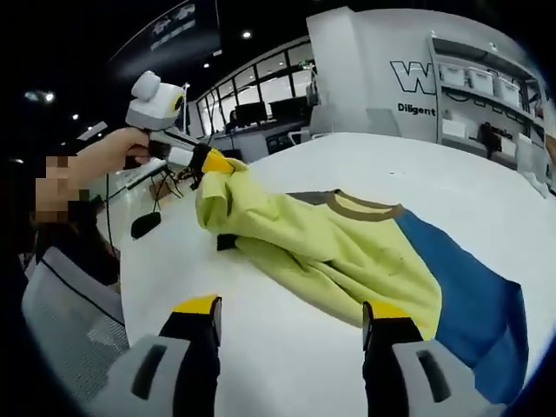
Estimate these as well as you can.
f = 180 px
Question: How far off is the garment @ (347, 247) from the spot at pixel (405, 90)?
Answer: About 263.8 centimetres

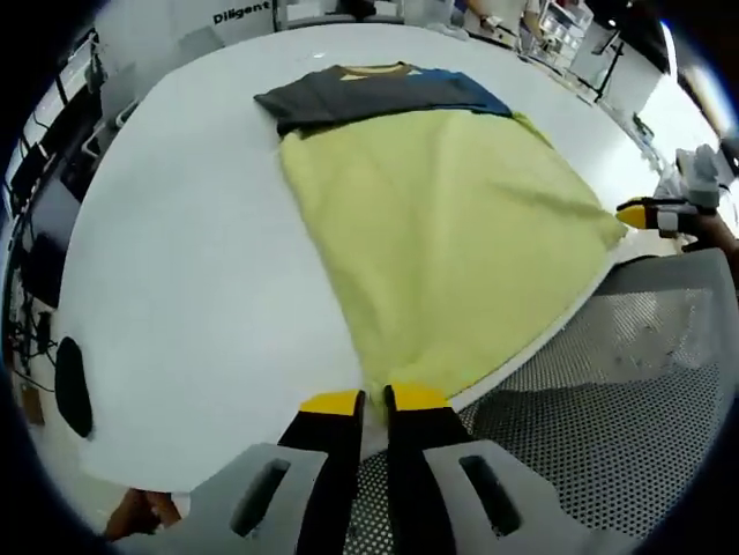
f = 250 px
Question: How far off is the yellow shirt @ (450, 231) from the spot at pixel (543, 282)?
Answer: About 8.5 centimetres

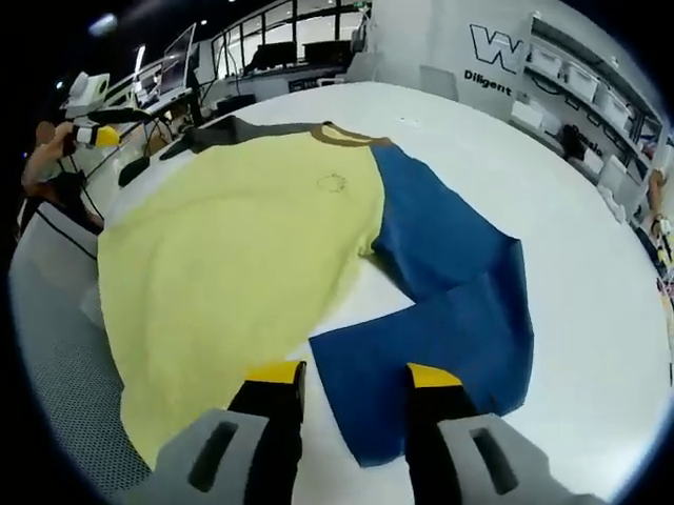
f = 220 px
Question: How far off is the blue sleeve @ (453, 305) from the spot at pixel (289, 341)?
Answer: About 11.2 centimetres

